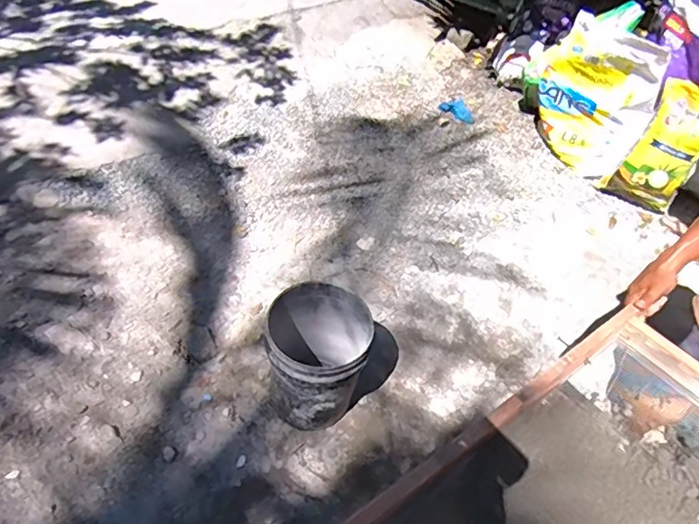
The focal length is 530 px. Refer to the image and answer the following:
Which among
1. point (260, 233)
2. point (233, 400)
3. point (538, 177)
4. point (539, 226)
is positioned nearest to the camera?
point (233, 400)

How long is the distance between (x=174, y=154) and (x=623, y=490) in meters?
2.263

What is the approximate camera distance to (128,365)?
1.716m

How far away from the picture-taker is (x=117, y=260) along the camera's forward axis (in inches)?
78.98

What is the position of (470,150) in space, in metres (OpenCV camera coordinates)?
(0.648, -0.599, 2.849)

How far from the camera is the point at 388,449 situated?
1651mm

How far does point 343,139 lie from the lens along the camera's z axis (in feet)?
9.141

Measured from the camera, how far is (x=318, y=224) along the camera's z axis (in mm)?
2299

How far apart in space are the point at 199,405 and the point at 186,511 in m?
0.317

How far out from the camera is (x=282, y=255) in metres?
2.147

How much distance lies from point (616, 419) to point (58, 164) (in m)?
2.296

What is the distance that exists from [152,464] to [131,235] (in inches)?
38.24

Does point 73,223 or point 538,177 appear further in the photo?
point 538,177

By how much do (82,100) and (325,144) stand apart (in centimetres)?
118.0

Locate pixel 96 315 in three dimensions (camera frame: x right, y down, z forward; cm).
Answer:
(-86.7, 18.3, 182.0)

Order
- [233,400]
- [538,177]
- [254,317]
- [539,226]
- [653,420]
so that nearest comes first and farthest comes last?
[653,420], [233,400], [254,317], [539,226], [538,177]

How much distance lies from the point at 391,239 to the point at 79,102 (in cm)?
161.5

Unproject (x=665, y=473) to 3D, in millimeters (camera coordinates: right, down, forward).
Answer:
(491, 328, 823)

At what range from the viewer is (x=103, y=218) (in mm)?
2186

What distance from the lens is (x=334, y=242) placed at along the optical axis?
2.239 metres

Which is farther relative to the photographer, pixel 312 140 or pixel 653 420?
pixel 312 140

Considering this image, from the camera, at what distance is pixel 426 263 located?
88.07 inches

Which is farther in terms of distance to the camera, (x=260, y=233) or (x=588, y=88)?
(x=588, y=88)
